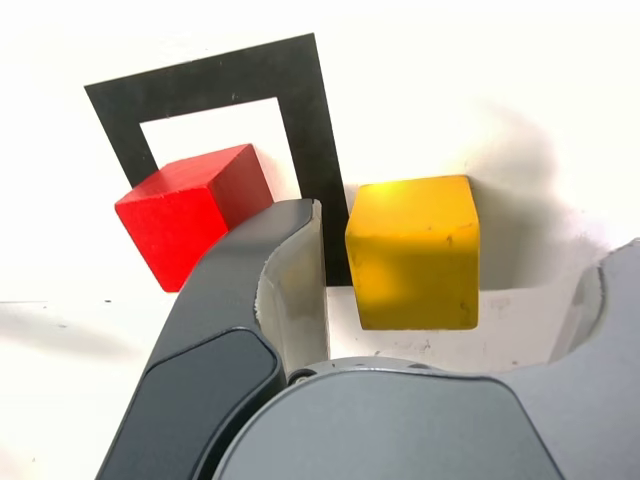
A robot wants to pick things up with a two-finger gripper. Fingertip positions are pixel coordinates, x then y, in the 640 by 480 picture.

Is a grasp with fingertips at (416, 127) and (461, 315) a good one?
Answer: Yes

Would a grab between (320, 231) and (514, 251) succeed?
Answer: Yes

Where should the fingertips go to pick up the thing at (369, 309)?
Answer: [[334, 242], [502, 230]]

